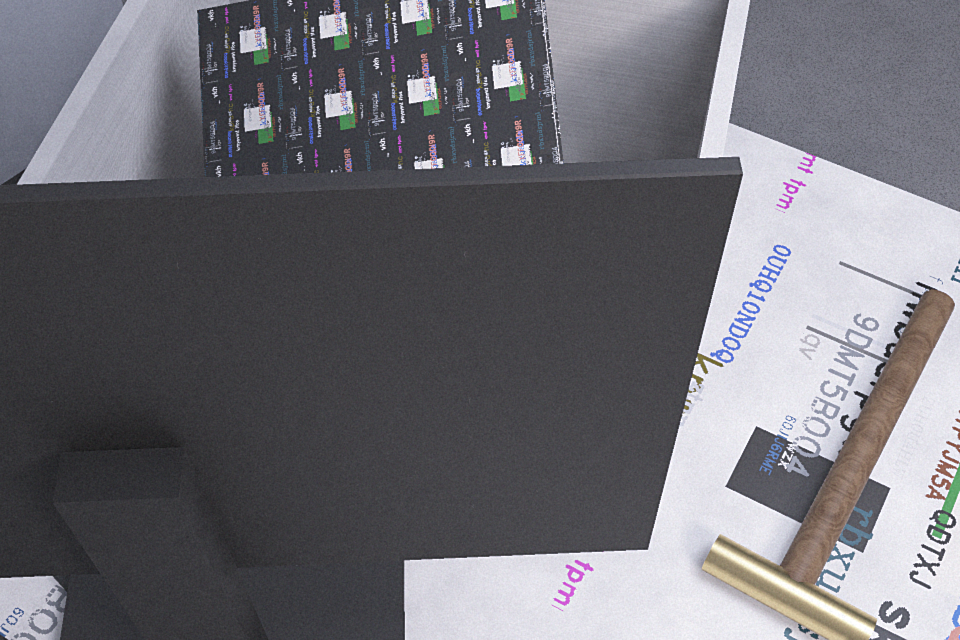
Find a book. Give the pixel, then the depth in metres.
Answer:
[375, 86], 0.764 metres

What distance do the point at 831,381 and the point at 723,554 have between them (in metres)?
0.18

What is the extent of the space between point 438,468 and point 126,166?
0.37m

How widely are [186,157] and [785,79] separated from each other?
4.189 ft

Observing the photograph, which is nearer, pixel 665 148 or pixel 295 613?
pixel 295 613

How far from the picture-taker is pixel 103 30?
140.5 cm

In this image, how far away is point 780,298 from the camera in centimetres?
93.7

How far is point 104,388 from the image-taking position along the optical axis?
0.51 m

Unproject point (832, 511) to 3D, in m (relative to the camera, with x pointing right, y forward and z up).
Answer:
(0.234, 0.808, -0.127)

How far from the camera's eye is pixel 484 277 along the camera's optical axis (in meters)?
0.46

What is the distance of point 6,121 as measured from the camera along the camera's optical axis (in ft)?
4.35

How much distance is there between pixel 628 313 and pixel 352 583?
389 millimetres

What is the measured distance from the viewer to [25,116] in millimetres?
1349

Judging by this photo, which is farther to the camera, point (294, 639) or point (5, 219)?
point (294, 639)

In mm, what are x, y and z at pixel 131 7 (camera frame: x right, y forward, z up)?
(-229, 802, 206)

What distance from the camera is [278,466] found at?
571 mm

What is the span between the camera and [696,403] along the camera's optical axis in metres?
0.89

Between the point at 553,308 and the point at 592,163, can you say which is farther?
the point at 553,308
